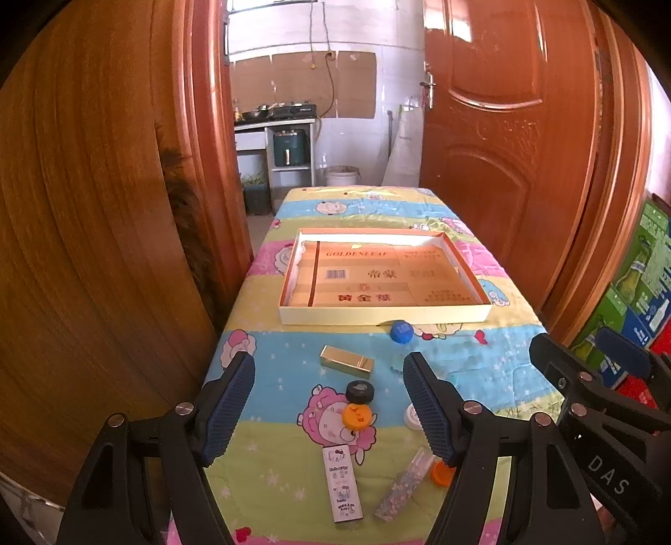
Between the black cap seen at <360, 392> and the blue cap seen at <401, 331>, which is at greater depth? The blue cap.
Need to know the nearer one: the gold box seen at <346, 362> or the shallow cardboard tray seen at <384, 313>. The gold box.
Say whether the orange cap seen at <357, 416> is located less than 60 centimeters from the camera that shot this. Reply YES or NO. YES.
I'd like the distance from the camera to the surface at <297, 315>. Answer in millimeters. 333 millimeters.
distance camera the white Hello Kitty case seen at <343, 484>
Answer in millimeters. 181 millimeters.
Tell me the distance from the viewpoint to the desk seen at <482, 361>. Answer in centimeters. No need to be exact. 29 centimeters.
